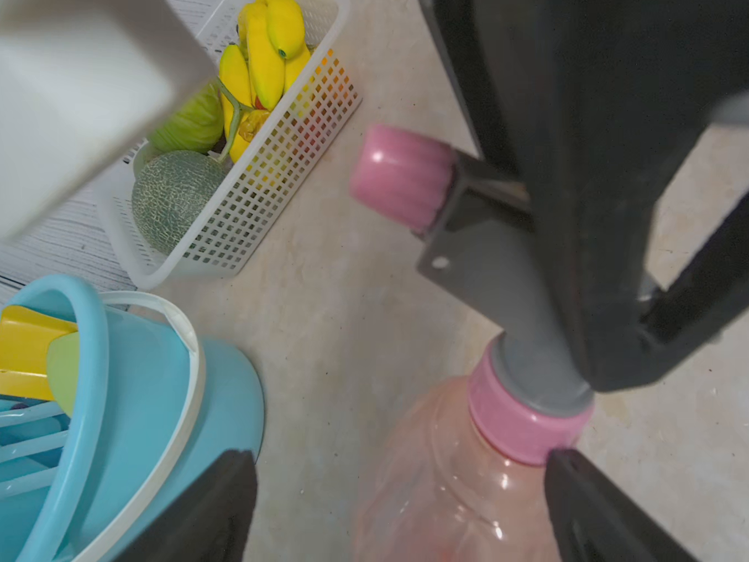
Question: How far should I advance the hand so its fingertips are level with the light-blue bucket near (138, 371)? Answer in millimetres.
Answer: 130

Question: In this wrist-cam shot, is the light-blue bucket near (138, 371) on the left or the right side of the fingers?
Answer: left

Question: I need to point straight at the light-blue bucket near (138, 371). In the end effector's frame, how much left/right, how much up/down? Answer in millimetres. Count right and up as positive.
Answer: (-172, -100)

